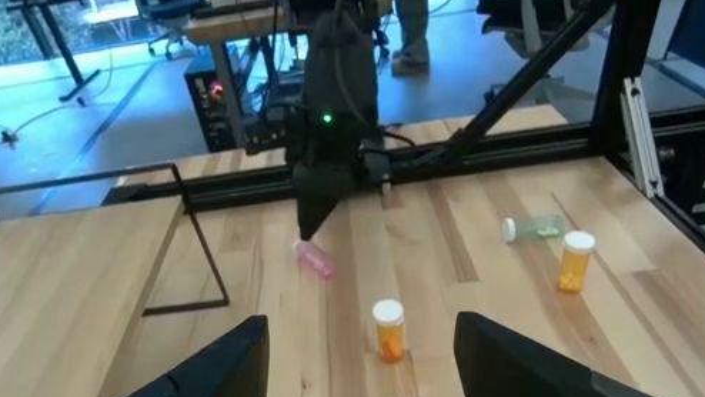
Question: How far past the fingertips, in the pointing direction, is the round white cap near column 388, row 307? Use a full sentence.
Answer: Looking down the gripper's axis, the fingertips are behind the round white cap near column 388, row 307 by 27.2 centimetres.

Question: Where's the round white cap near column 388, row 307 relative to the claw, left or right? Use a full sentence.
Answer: To line up with the round white cap near column 388, row 307, the gripper must shift right.

